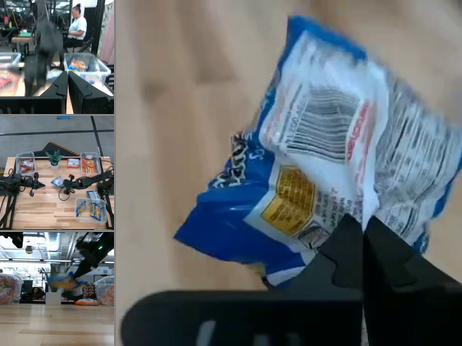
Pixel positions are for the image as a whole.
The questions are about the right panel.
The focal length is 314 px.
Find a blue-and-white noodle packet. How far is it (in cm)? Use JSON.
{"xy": [327, 182], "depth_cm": 10.2}
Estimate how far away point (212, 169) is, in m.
0.216
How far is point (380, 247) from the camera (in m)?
0.079
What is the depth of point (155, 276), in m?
0.184
